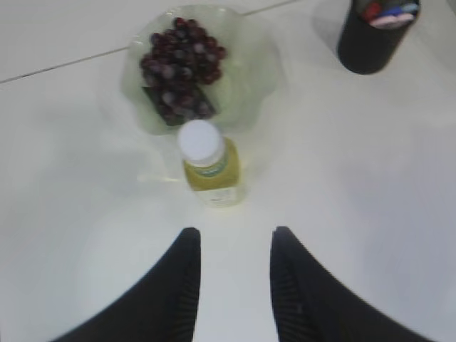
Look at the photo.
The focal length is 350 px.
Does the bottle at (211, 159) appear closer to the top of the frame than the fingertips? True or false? True
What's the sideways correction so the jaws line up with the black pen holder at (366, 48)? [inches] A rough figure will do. 7 inches to the right
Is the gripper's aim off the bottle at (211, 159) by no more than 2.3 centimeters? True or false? False
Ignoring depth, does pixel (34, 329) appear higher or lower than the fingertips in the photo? Lower
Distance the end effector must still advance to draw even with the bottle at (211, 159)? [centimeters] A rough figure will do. 19 centimeters
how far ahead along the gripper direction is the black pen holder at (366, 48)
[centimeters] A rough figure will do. 39 centimeters
